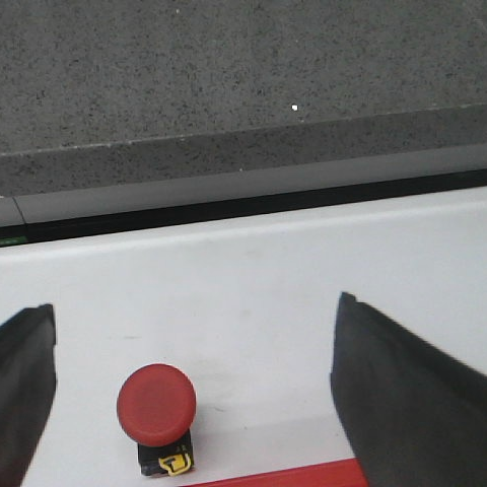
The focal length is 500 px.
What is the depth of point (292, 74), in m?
0.376
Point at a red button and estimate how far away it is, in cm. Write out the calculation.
Position in the image: (155, 405)
Opposite edges: (156, 364), (156, 445)
Span in the image = 445 - 364 = 81 px
True span: about 3.7 cm
Distance from the camera = focal length * true span / span in the image = 500 * 3.7 / 81 = 22.8 cm
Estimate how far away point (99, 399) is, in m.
0.320
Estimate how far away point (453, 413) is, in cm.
7.3
